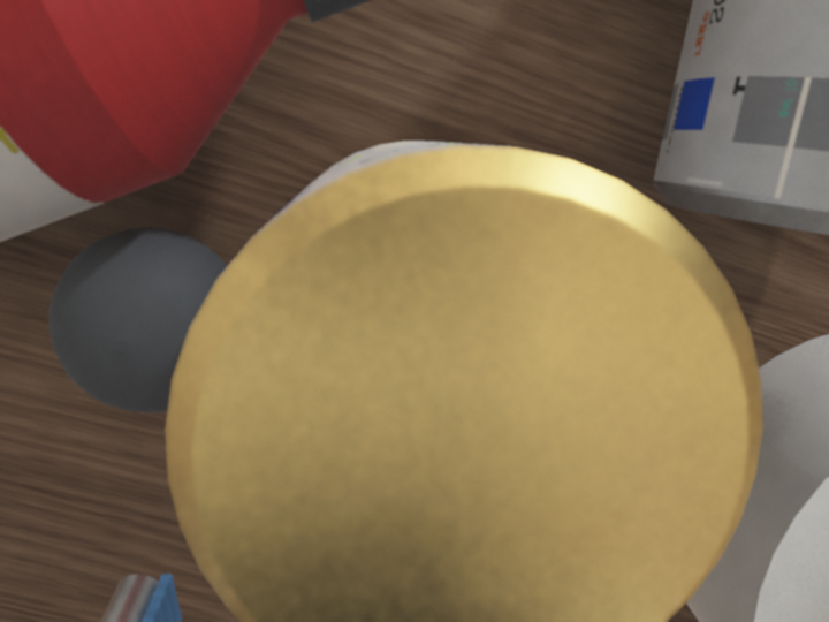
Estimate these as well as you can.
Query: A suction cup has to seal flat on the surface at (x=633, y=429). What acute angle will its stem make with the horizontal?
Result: 90 degrees
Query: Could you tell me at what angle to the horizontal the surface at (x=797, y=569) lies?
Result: 0 degrees
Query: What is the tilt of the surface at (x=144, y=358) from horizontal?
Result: 11 degrees
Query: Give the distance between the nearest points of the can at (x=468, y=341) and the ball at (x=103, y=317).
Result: 0.4 centimeters
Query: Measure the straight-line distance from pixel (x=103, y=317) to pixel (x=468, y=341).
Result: 9.5 centimeters
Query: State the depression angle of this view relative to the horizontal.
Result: 76 degrees
